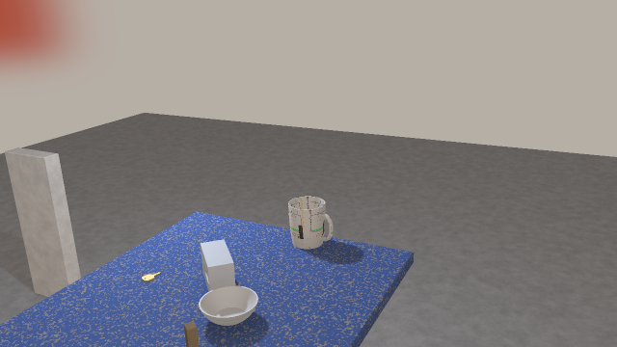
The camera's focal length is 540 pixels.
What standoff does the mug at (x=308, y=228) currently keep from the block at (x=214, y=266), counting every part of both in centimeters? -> 18.1
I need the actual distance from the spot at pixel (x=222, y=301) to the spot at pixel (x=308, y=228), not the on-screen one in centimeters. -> 30.1
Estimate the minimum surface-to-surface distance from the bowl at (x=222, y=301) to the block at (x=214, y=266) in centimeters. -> 2.2
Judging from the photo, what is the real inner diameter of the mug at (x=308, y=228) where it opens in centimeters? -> 8.7
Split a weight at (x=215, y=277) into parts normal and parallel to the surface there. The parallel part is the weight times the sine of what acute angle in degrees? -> 90
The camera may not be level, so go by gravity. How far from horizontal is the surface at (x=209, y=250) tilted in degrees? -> 0
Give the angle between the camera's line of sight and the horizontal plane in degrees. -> 19
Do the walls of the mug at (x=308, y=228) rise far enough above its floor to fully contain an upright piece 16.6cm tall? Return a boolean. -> false
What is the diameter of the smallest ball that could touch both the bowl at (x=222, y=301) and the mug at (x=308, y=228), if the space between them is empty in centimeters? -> 25.7
